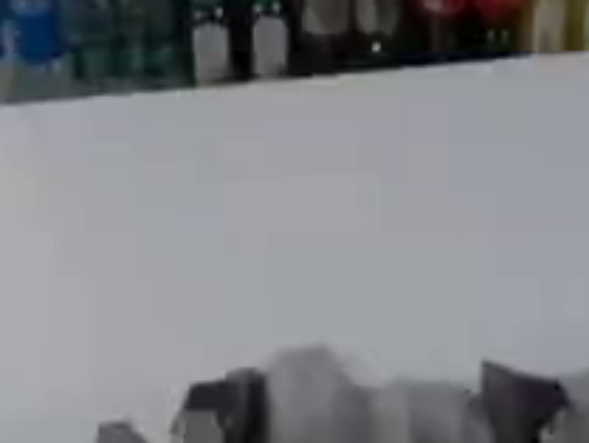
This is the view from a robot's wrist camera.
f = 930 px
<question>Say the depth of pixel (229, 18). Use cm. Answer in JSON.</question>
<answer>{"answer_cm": 117.1}</answer>
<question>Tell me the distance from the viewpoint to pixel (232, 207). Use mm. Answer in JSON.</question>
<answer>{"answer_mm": 304}</answer>
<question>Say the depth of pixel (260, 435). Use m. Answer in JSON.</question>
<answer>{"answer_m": 0.226}</answer>
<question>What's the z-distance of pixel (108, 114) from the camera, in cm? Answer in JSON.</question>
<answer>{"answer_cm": 35.7}</answer>
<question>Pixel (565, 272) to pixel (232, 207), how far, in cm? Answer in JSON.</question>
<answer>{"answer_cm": 10.7}</answer>
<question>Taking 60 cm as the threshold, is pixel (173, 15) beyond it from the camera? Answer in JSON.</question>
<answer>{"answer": true}</answer>
